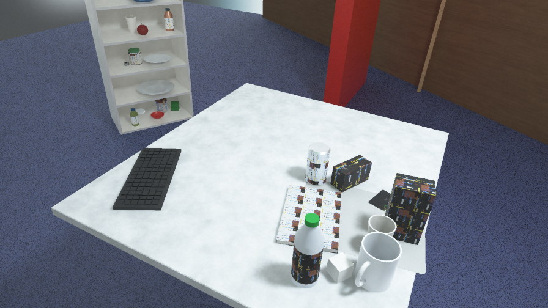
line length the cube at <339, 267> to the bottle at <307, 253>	4 inches
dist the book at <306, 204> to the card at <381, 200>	9 inches
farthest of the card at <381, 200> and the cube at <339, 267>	The card
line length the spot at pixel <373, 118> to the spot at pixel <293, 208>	27 inches
